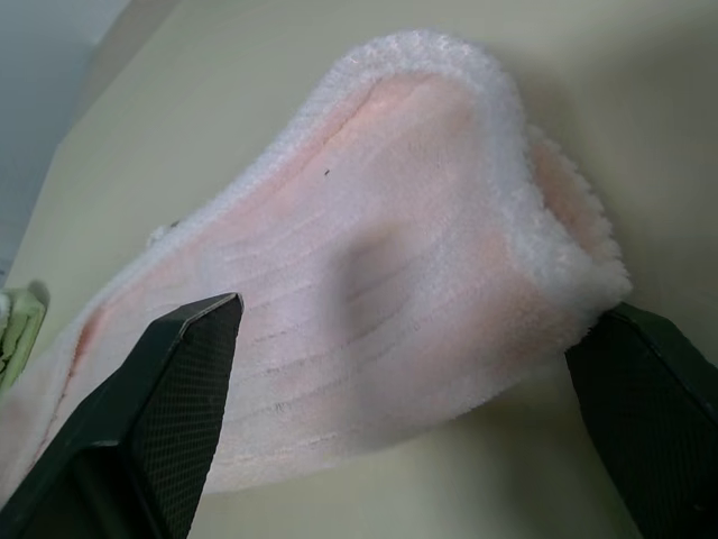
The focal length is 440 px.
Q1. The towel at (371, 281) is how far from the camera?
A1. 4.6 inches

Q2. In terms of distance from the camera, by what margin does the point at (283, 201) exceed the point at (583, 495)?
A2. 3.1 inches

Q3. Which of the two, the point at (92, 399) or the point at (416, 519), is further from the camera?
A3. the point at (416, 519)

